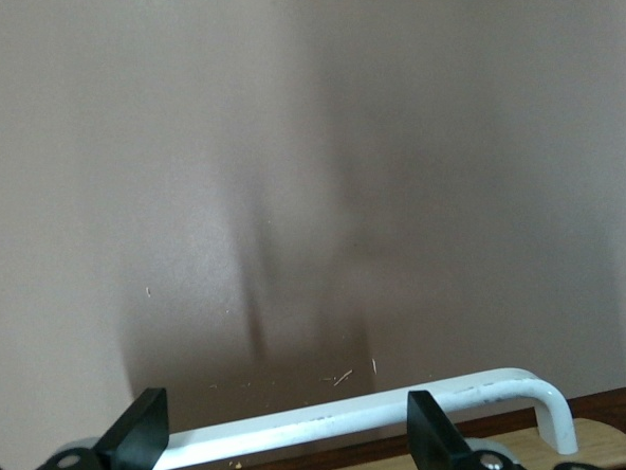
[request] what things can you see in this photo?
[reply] a white curved bar, two black gripper fingers, a plain greyish surface with a few tiny scraps on it, and some brown and light wood-look parts at the bottom right.
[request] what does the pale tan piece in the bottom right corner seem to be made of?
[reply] it looks like light-coloured wood, or something with a wood finish.
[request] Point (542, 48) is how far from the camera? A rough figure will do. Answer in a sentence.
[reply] The camera sees point (542, 48) at a depth of 11 inches.
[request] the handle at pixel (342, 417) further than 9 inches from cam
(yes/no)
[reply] no
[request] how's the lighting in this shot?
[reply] dim and soft, with blurry shadows
